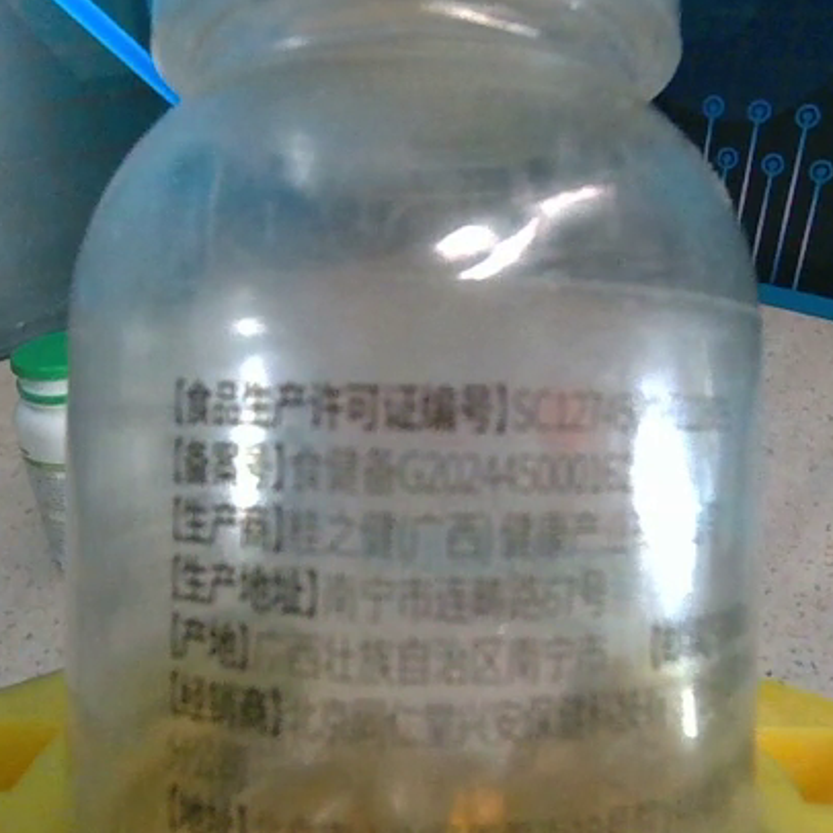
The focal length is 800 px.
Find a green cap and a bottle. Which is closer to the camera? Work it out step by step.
Green cap: pixel (42, 358), depth ~ 31.7 cm
Bottle: pixel (417, 327), depth ~ 5.0 cm
Comparison: 5.0 < 31.7
Closer to the camera: bottle
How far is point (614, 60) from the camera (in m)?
0.062
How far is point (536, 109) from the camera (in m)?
0.056
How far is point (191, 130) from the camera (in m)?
0.059
